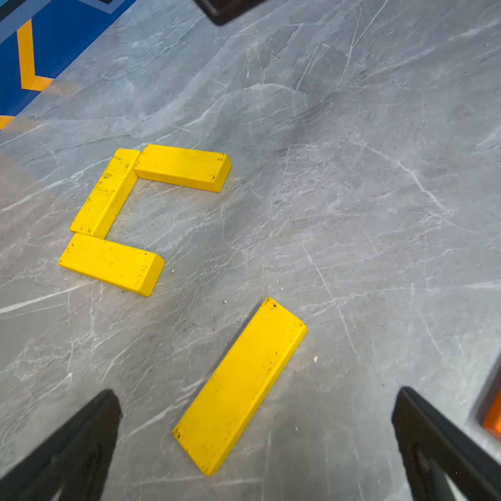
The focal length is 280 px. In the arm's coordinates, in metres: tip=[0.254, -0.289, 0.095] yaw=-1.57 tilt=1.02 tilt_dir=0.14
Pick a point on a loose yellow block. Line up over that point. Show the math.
Loose yellow block: pixel (241, 384)
Going straight down, the gripper lands at: (291, 409)
Error right in the image ≈ -0.026 m
Error up in the image ≈ 0.012 m
Image right, in the arm's axes = (cos(yaw), sin(yaw)) = (cos(-1.57), sin(-1.57)) = (0.001, -1.000)
Image up, in the arm's axes = (-sin(yaw), cos(yaw)) = (1.000, 0.001)
Move = error right × image right + error up × image up = -0.026 × (0.001, -1.000) + 0.012 × (1.000, 0.001) = (0.012, 0.026) m
New position = tip + move = (0.254, -0.289) + (0.012, 0.026) = (0.266, -0.263) m
Length of the move = √(0.012² + 0.026²) = 0.029 m
Already lined up (within 0.02 m)? 0.029 ≥ 0.02, so no
